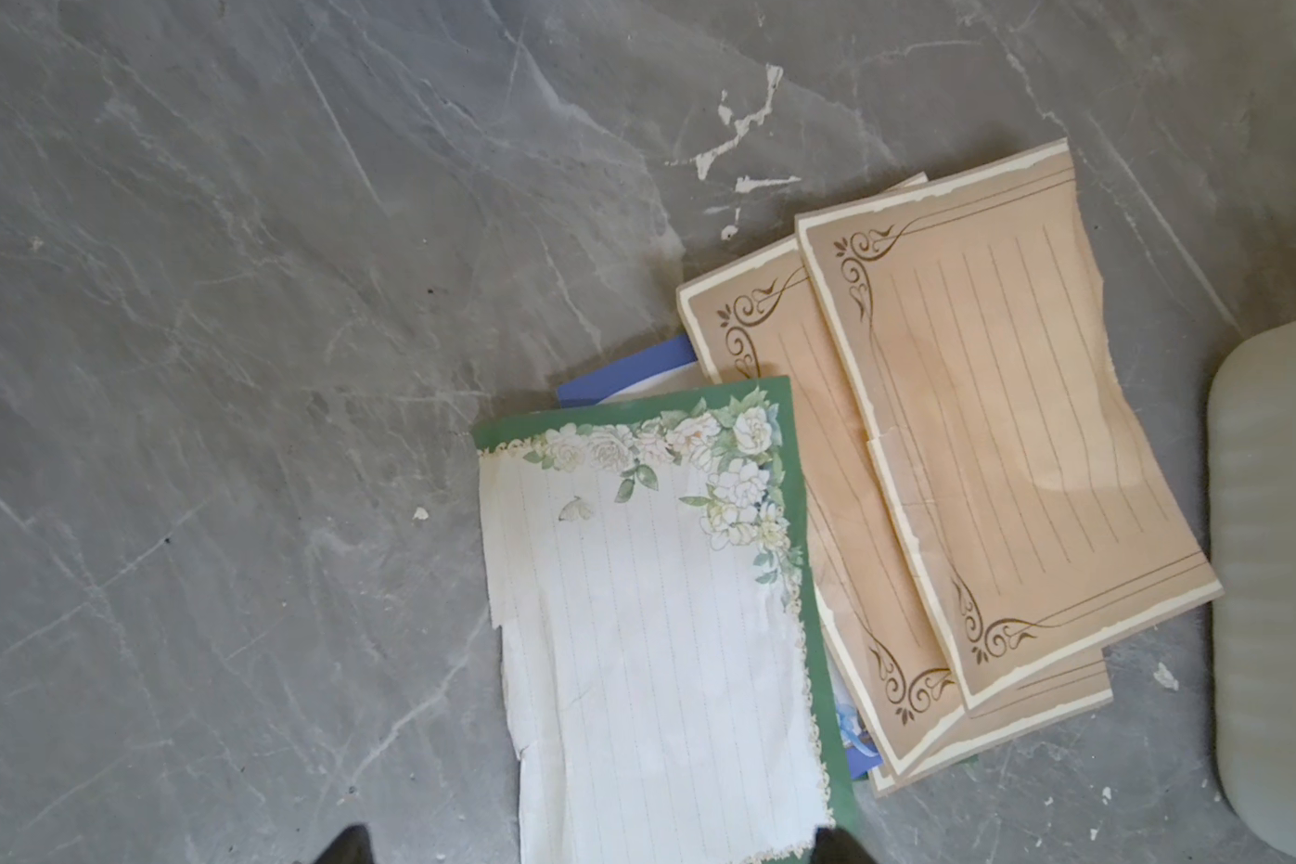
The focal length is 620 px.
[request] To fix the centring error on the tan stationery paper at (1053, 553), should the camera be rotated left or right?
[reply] right
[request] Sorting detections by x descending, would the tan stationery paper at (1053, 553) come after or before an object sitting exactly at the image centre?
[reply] before
